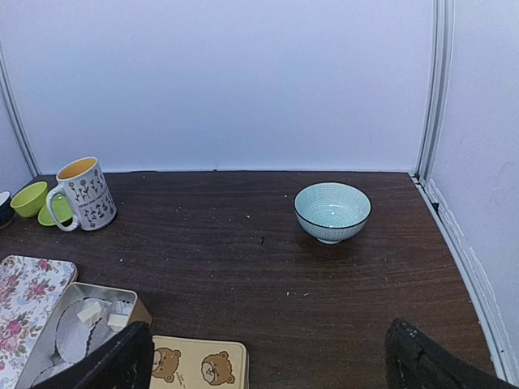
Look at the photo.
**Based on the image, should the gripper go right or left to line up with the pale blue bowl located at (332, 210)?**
right

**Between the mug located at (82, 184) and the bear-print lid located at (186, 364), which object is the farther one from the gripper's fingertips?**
the mug

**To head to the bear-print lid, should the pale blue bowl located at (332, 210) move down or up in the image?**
down

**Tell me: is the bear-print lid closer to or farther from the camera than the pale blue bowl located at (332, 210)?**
closer

